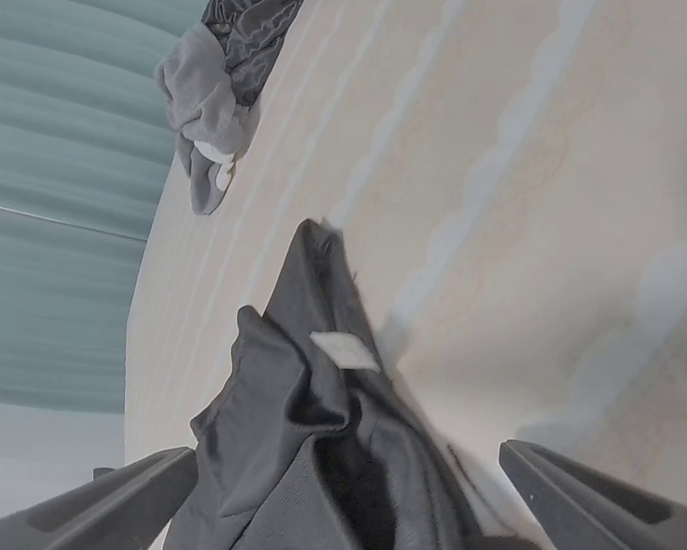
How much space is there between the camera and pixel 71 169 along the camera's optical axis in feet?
4.069

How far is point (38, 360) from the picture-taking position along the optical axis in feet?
5.461

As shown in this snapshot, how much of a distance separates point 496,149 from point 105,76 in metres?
1.649

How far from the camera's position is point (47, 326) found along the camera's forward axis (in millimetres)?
1584

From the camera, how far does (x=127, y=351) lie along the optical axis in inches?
49.72

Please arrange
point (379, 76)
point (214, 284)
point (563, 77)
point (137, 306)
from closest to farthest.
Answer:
1. point (563, 77)
2. point (379, 76)
3. point (214, 284)
4. point (137, 306)

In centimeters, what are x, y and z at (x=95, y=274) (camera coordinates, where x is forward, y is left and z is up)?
(157.2, 135.9, 1.3)

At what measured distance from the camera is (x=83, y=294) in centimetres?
159.7

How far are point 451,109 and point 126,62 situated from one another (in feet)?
5.214

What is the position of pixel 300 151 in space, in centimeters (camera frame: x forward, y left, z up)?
(25.5, 3.3, 9.8)

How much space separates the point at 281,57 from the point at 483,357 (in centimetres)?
40.4

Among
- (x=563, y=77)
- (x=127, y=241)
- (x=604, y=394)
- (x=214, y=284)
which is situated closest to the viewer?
(x=604, y=394)

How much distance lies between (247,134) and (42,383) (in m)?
2.591

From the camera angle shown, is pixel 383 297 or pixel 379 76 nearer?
pixel 383 297

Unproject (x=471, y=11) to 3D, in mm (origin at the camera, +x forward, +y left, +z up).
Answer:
(139, -66, 135)

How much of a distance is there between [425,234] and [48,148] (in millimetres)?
1770

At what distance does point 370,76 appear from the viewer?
199mm

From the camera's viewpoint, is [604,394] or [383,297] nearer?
[604,394]

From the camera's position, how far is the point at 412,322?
0.138 m

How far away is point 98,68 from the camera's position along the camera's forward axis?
1.064 m

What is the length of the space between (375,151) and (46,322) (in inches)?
90.15

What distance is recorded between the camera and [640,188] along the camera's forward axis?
77 mm

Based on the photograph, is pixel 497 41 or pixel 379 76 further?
pixel 379 76
